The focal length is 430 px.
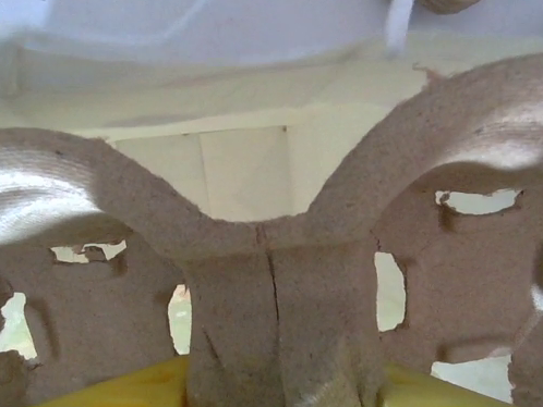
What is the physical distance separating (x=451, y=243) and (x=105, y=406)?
0.254ft

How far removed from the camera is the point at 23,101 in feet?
0.985

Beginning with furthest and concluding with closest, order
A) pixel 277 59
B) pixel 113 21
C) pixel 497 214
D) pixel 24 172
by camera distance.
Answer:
1. pixel 277 59
2. pixel 113 21
3. pixel 497 214
4. pixel 24 172

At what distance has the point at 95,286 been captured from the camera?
0.333 ft

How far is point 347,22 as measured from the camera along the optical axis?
1.205 feet

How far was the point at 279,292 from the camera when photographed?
0.070m

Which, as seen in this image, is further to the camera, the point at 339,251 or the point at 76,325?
the point at 76,325

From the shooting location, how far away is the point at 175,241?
66mm

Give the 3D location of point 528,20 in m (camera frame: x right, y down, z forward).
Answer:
(0.252, -0.180, 0.424)

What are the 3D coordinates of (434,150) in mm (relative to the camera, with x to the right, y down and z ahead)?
(24, -8, 64)

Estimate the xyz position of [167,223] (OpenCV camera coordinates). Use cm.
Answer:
(-1.6, 0.3, 6.6)

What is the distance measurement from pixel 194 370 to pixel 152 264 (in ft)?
0.114

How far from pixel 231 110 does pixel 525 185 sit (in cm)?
23.1

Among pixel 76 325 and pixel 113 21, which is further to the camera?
pixel 113 21

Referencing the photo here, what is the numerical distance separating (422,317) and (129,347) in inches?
2.77

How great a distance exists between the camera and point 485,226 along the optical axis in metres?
0.095

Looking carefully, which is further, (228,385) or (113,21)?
(113,21)

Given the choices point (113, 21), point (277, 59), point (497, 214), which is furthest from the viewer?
point (277, 59)

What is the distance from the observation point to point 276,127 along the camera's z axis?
0.293m

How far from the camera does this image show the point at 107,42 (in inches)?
12.31

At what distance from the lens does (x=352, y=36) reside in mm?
371

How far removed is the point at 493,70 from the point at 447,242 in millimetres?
44
